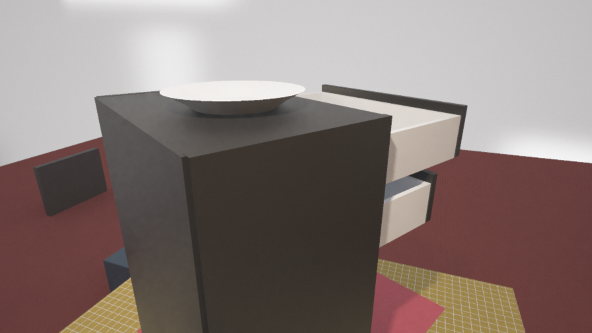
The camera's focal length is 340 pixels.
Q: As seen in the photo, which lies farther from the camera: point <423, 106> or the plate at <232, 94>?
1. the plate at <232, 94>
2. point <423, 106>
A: 2
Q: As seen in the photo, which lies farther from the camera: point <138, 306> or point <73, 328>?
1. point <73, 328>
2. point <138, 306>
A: 1
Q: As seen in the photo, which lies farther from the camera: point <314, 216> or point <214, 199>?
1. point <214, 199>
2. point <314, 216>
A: 2
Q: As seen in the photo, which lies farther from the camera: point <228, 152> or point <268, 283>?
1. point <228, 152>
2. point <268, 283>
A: 2
